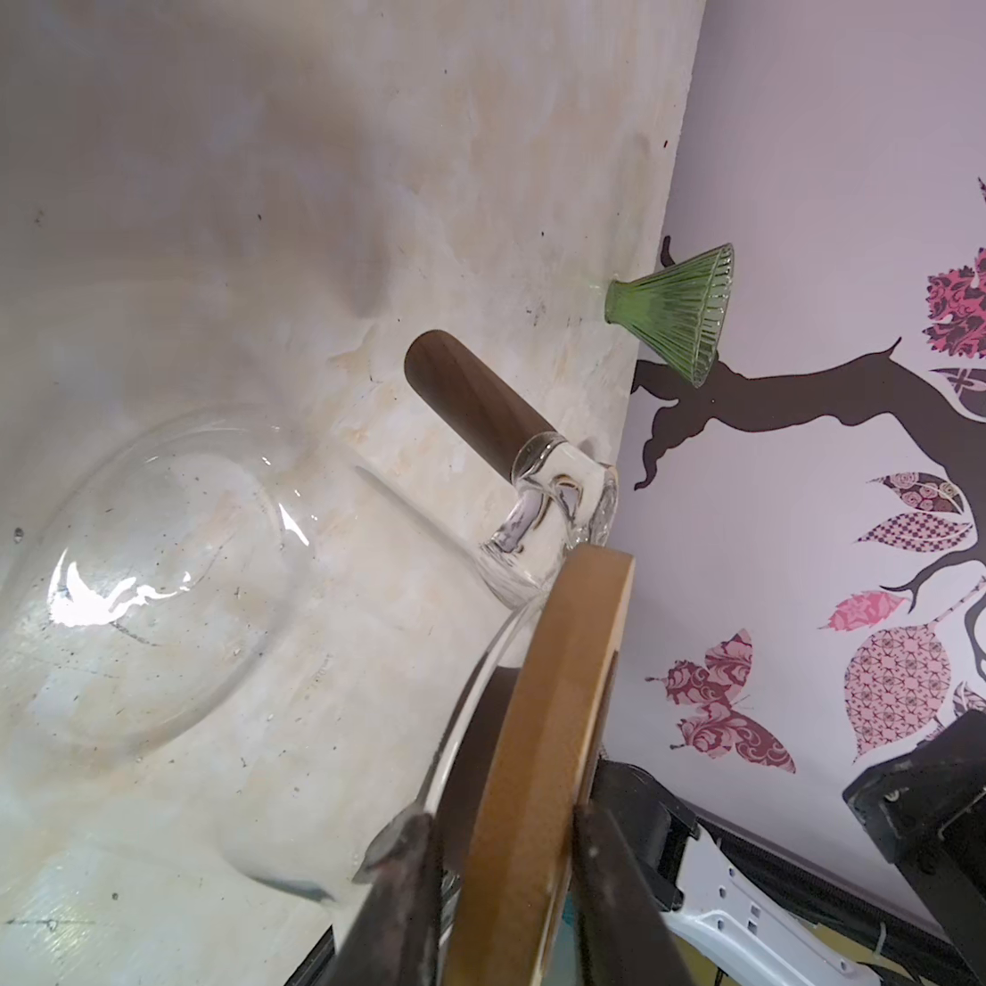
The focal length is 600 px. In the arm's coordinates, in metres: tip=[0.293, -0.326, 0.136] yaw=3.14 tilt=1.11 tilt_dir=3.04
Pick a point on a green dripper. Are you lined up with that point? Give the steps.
Green dripper: pixel (669, 306)
Spot straight below the gripper: (27, 612)
Error right in the image ~ 0.396 m
Error up in the image ~ -0.017 m (as if seen from straight overhead; perspective puts the point's pixel above the landing spot)
Image right, in the arm's axes = (cos(yaw), sin(yaw)) = (cos(3.14), sin(3.14)) = (-1.000, 0.002)
Image up, in the arm's axes = (-sin(yaw), cos(yaw)) = (-0.002, -1.000)
Move = error right * image right + error up * image up = 0.396 * (-1.000, 0.002) + (-0.017) * (-0.002, -1.000) = (-0.396, 0.018) m
Goal = tip + move = (0.293, -0.326) + (-0.396, 0.018) = (-0.103, -0.308) m
Length of the move = sqrt((-0.396)**2 + 0.018**2) = 0.396 m
Lined up (within 0.02 m)? 0.396 >= 0.02, so no
